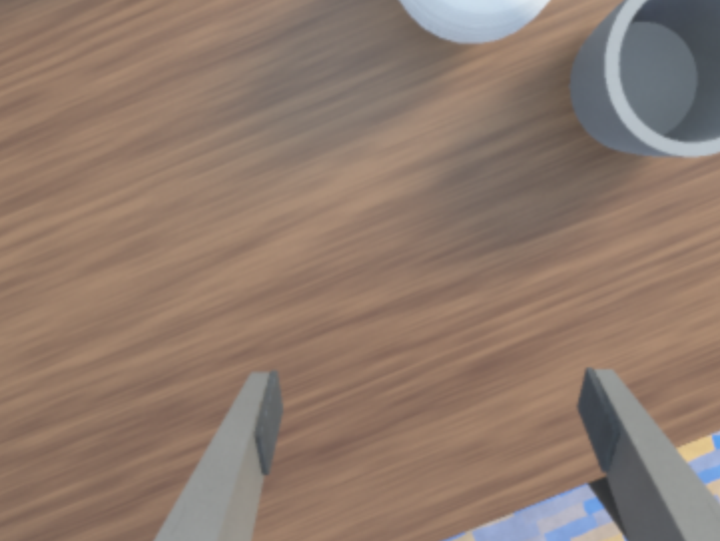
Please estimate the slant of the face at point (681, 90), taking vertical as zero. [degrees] 90 degrees
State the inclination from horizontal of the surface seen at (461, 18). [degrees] 67 degrees
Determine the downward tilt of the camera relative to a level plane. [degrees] 80 degrees
